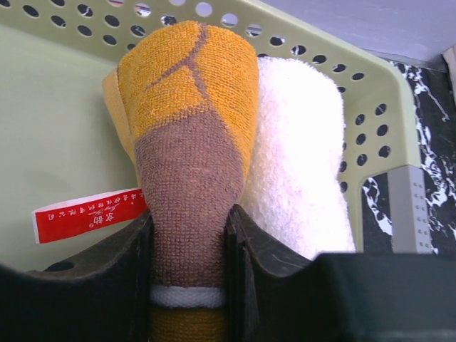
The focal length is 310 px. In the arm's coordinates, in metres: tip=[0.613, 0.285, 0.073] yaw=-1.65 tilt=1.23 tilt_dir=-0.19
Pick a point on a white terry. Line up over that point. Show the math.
White terry: pixel (292, 201)
Spot straight below the gripper: (192, 209)
Offset right in the picture ≈ 0.052 m
Offset up in the picture ≈ 0.006 m
Picture right, in the arm's axes = (cos(yaw), sin(yaw)) = (cos(-1.65), sin(-1.65)) = (-0.079, -0.997)
Picture up, in the arm's axes = (-sin(yaw), cos(yaw)) = (0.997, -0.079)
Move = offset right × picture right + offset up × picture up = 0.052 × (-0.079, -0.997) + 0.006 × (0.997, -0.079) = (0.002, -0.052) m
New position = tip + move = (0.613, 0.285) + (0.002, -0.052) = (0.615, 0.233) m
Distance to move = √(0.002² + (-0.052)²) = 0.052 m
Already lined up (within 0.02 m)? 0.052 ≥ 0.02, so no
